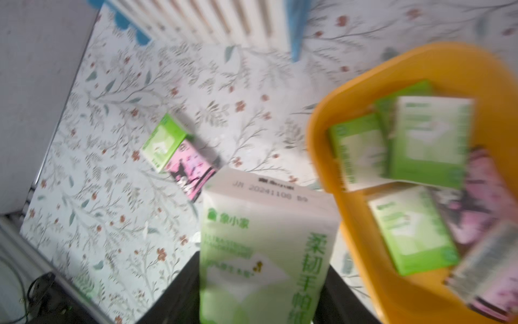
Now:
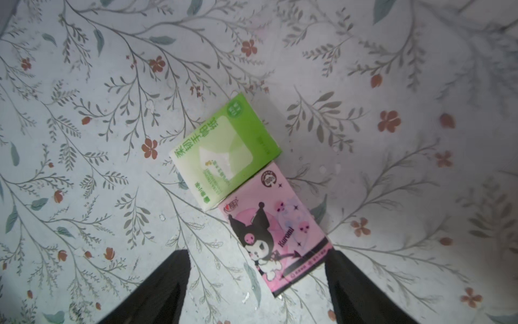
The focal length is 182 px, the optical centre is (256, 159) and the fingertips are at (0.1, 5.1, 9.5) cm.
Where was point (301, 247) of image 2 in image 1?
[199, 174]
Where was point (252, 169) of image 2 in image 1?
[175, 145]
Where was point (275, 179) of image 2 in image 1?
[185, 146]
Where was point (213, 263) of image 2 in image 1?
[173, 205]
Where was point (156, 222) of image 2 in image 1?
[143, 193]
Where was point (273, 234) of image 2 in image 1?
[186, 171]
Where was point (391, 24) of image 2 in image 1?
[232, 61]
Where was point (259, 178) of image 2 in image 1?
[178, 148]
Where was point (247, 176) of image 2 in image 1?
[173, 149]
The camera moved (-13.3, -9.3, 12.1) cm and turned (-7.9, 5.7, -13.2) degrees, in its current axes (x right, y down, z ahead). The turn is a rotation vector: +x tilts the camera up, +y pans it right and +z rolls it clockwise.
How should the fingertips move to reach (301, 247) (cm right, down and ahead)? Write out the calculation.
Match in image 1: (199, 174)
Lens distortion: small
Corrected for the turn = (199, 174) rotated by (7.9, -5.7, 13.2) degrees = (179, 133)
Disparity in x = 179 - 301 = -122 px
Pixels from centre = 179 - 256 = -77 px
Depth = (focal length · move right - pixels from centre · move ahead) / disparity = (182 · (-13.3) - (-77) · 12.1) / (-122) = (-2420.6 - (-931.7)) / (-122) = -1488.9 / (-122) = 12.2 cm
Right of the camera ≈ 3.0 cm
Down from the camera ≈ 5.6 cm
From the fingertips = (right, down, depth) - fingertips = (3.0, 5.6, 12.2) - (0.1, 5.1, 9.5) = (2.9, 0.5, 2.7) cm
Is that point where the fingertips would close? no
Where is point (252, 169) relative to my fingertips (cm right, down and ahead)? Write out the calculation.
Match in image 1: (175, 145)
Lens distortion: small
Corrected for the turn = (175, 145) rotated by (7.9, -5.7, 13.2) degrees = (159, 96)
Disparity in x = 159 - 252 = -93 px
Pixels from centre = 159 - 256 = -97 px
Depth = (focal length · move right - pixels from centre · move ahead) / disparity = (182 · (-13.3) - (-97) · 12.1) / (-93) = (-2420.6 - (-1173.7)) / (-93) = -1246.9 / (-93) = 13.4 cm
Right of the camera = (x - centre x) · depth / focal length = (252 - 256) · 13.4 / 182 = -0.3 cm
Down from the camera = (y - centre y) · depth / focal length = (169 - 159) · 13.4 / 182 = 0.7 cm
From the fingertips = (right, down, depth) - fingertips = (-0.3, 0.7, 13.4) - (0.1, 5.1, 9.5) = (-0.4, -4.4, 3.9) cm
Is that point where the fingertips would close? no
